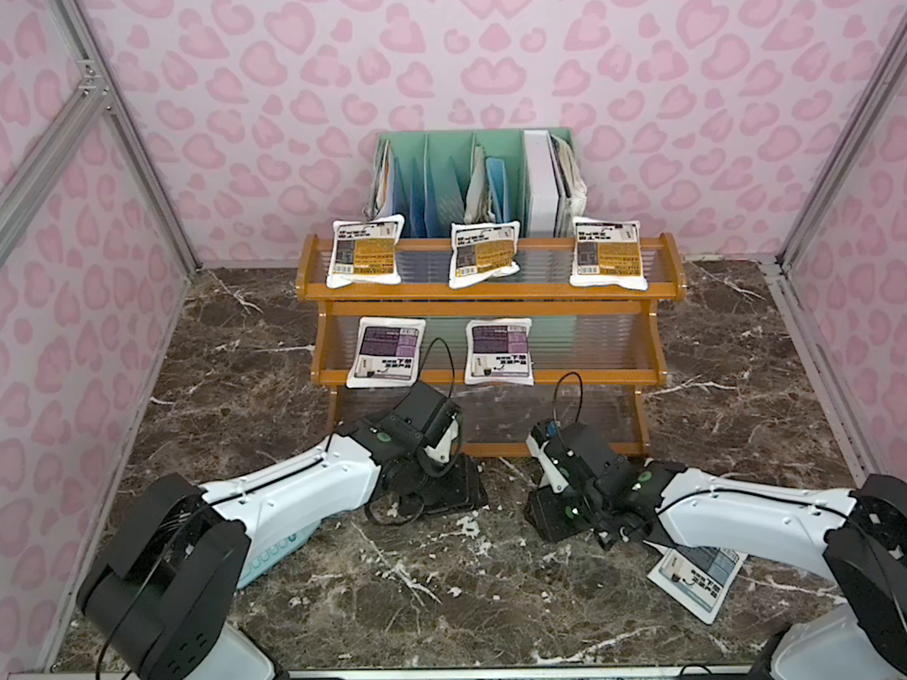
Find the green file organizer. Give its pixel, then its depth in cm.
(533, 178), 97.6 cm
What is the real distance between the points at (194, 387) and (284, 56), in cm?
55.7
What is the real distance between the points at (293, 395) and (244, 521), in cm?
58.6
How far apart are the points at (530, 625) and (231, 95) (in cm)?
90.4
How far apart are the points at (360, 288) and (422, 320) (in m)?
0.16
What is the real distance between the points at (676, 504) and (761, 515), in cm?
8.7
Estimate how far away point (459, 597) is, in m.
0.84
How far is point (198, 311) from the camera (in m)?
1.17
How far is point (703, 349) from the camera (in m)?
1.10
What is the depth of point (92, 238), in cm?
98.2
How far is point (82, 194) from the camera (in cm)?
95.2
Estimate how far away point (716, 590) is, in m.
0.84
